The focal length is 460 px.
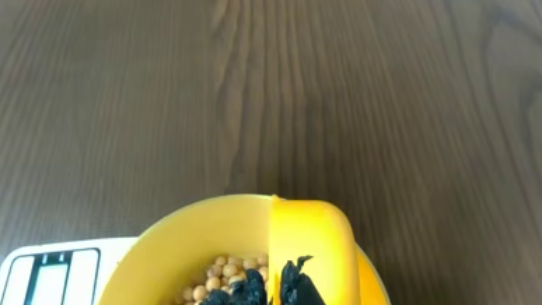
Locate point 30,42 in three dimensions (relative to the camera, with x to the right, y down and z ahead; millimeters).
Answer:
(-210, -96, 389)

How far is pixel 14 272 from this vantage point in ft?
0.83

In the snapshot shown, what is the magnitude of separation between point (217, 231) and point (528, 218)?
20.4cm

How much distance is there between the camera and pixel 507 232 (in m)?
0.29

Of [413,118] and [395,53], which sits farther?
[395,53]

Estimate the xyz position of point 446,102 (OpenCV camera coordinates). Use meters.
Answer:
(0.133, -0.038, 0.349)

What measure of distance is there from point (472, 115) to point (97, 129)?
0.918 ft

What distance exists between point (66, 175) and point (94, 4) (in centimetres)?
18.8

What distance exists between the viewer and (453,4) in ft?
1.36

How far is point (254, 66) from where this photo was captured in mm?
370

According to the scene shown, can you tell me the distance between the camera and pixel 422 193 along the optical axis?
0.30 metres

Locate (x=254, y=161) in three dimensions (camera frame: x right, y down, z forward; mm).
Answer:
(-12, 6, 318)

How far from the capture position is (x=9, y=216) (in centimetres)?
29.3

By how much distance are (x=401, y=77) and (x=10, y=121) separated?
0.30 m

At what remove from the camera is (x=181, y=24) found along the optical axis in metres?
0.40

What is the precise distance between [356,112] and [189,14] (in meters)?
0.18

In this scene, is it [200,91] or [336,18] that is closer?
[200,91]

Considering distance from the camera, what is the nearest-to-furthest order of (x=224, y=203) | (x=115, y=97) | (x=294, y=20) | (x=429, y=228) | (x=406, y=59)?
(x=224, y=203) → (x=429, y=228) → (x=115, y=97) → (x=406, y=59) → (x=294, y=20)

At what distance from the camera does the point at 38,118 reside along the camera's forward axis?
0.34 meters

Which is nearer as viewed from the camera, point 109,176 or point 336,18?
point 109,176

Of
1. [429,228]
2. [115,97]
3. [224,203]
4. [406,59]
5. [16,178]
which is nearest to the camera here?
[224,203]

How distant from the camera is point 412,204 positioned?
0.979 feet

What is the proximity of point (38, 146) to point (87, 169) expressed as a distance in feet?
0.15
